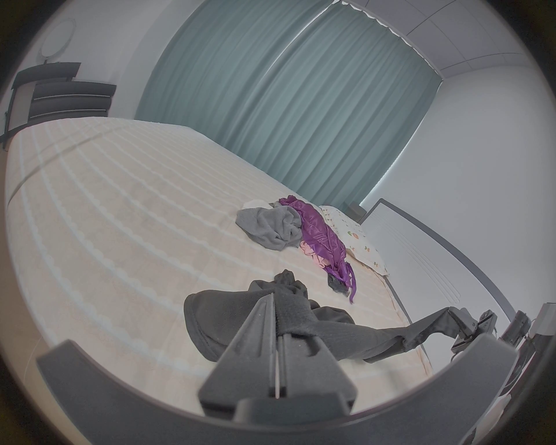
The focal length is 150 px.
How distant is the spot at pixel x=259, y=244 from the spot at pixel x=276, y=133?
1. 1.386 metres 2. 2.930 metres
1.
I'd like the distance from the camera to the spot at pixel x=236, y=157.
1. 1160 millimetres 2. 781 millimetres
1.
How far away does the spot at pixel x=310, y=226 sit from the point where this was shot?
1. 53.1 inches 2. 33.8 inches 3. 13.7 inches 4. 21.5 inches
4.
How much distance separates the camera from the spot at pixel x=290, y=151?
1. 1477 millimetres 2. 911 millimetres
1.
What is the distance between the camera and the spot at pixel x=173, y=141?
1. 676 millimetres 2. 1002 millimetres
1.
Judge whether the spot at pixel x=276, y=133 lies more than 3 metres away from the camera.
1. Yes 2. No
2.
